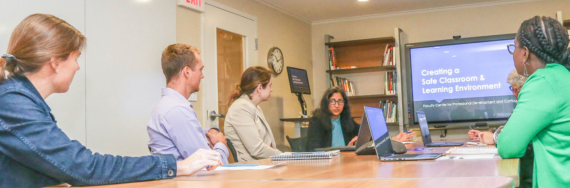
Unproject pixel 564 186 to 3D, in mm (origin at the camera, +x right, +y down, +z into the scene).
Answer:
(885, 295, 1494)

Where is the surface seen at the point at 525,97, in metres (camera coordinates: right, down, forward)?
(0.82, 0.01, 1.61)

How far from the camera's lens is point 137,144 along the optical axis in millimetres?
3243

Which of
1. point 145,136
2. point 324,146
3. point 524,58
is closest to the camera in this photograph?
point 524,58

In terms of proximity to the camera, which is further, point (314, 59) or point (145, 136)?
point (314, 59)

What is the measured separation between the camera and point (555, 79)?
158 cm

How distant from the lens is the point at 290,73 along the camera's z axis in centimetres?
538

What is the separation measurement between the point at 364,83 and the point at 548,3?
2.36m

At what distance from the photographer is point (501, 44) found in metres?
5.63

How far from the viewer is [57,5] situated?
2651mm

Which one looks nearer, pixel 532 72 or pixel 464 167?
pixel 464 167

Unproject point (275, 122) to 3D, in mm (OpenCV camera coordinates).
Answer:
(-116, 327, 5466)

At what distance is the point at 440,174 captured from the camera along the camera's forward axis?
133 cm

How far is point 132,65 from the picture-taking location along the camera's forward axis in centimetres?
324

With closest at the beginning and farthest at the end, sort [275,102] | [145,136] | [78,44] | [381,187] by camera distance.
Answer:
[381,187] < [78,44] < [145,136] < [275,102]

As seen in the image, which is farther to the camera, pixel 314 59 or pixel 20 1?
pixel 314 59

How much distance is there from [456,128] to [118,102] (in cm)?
419

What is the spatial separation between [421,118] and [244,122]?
131 cm

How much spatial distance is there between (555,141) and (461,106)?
435cm

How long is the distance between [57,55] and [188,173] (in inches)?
20.8

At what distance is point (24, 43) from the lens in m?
1.33

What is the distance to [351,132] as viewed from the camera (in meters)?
4.26

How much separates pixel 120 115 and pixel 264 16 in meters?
2.66
